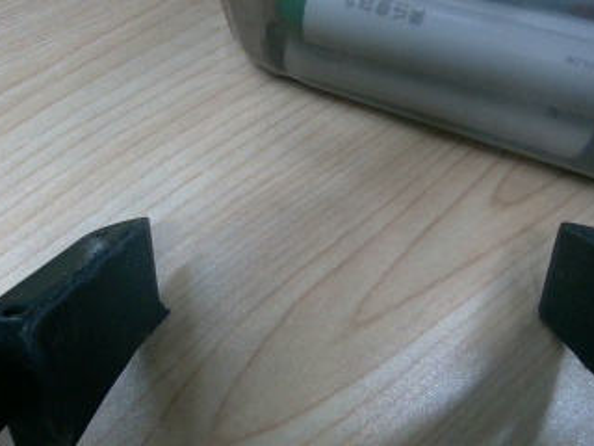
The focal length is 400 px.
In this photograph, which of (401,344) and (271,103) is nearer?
(401,344)

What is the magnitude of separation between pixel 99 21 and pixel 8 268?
0.090 metres

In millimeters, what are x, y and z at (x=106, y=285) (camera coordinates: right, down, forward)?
(-33, 11, 70)

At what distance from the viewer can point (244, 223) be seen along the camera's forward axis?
4.22 inches

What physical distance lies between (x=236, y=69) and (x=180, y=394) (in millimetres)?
97

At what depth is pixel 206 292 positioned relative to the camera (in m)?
0.100

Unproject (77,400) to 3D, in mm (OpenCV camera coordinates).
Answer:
(-34, 28, 64)

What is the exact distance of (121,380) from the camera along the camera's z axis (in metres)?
0.092

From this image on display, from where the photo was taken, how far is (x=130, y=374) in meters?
0.092

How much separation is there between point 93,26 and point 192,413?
12.9cm

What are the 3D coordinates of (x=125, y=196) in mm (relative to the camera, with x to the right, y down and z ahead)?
(-47, -7, 112)

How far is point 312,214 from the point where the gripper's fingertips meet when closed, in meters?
0.015

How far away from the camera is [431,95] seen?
10.4 centimetres

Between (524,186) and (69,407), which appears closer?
(69,407)

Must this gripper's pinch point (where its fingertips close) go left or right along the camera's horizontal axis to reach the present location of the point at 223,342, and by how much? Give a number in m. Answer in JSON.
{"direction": "left", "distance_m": 0.031}

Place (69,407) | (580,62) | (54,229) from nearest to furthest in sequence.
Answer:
1. (69,407)
2. (580,62)
3. (54,229)

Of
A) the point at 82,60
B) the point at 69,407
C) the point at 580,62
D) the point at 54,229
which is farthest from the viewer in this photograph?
the point at 82,60

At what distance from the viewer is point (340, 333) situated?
0.095m

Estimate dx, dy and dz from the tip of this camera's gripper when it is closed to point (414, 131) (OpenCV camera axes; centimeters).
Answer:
(2.1, -3.5, 0.5)

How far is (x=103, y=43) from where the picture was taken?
137 millimetres

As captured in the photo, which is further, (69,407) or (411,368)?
(411,368)

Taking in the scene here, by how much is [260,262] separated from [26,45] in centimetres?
11.2

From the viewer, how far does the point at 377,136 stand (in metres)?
0.118

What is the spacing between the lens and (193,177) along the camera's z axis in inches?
4.48

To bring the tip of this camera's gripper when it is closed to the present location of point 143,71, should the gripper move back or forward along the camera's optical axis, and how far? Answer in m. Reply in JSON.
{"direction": "forward", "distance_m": 0.018}

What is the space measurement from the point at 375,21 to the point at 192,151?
60mm
